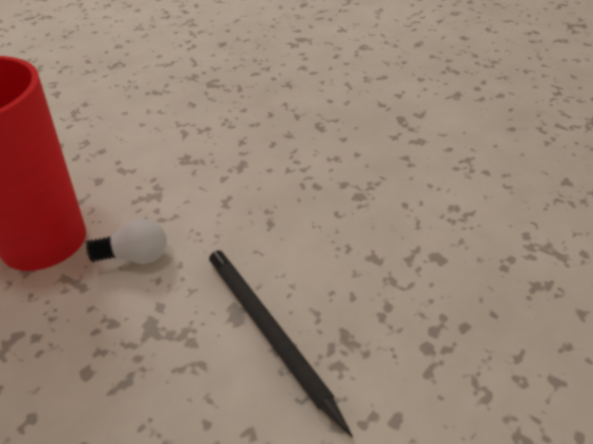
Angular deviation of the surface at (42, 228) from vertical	6°
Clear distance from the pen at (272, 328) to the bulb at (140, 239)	27 millimetres
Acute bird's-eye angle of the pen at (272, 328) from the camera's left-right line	57°
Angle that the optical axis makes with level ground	43°
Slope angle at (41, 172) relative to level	84°
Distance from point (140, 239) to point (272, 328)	94 millimetres
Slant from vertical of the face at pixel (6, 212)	6°
